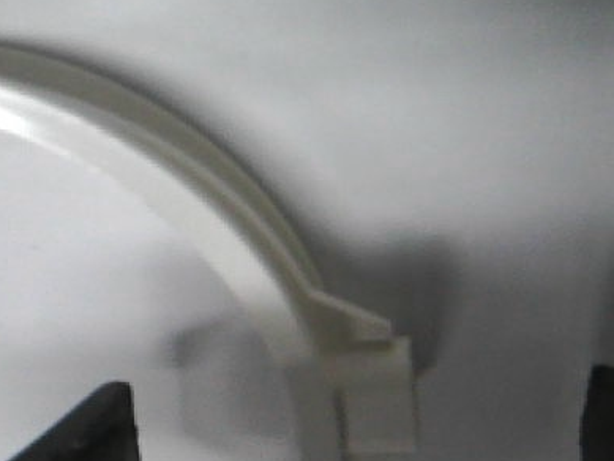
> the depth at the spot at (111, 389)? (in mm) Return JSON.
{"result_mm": 114}
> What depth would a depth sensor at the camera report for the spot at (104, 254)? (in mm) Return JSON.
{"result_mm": 132}
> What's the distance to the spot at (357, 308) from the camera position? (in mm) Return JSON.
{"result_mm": 121}
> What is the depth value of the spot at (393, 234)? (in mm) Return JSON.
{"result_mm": 124}
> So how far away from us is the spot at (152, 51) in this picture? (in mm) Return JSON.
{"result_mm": 118}
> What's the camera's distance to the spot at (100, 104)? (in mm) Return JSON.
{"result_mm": 119}
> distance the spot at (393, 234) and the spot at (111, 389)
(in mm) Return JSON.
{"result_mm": 48}
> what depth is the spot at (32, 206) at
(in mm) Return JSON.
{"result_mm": 130}
